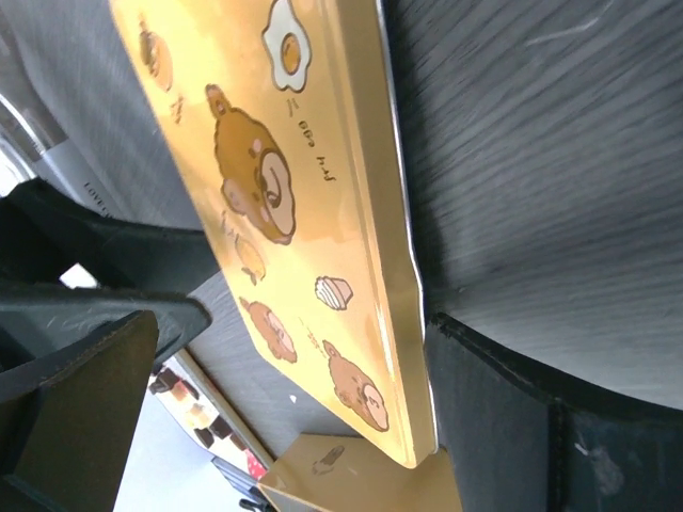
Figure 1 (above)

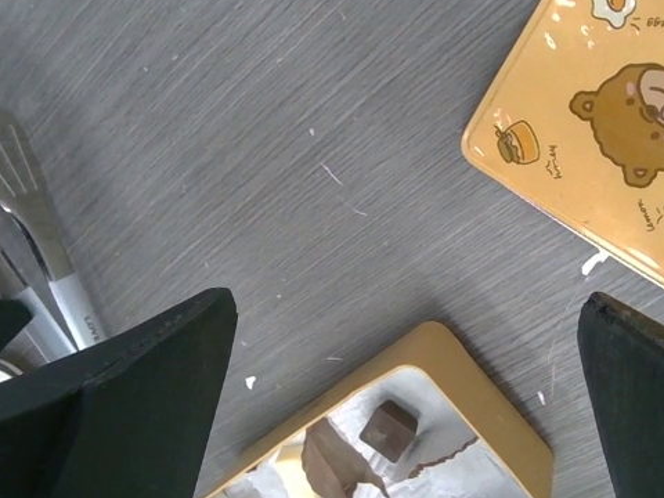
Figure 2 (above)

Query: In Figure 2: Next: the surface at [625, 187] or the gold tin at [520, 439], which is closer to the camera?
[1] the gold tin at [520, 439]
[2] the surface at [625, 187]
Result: [2]
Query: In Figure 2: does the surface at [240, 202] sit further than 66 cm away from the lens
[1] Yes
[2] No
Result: [2]
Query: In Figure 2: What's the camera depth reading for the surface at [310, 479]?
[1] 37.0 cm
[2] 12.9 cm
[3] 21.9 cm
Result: [1]
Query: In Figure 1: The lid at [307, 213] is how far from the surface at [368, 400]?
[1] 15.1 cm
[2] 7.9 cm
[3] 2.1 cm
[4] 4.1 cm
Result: [2]
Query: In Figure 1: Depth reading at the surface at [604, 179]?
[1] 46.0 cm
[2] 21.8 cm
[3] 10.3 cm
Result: [3]
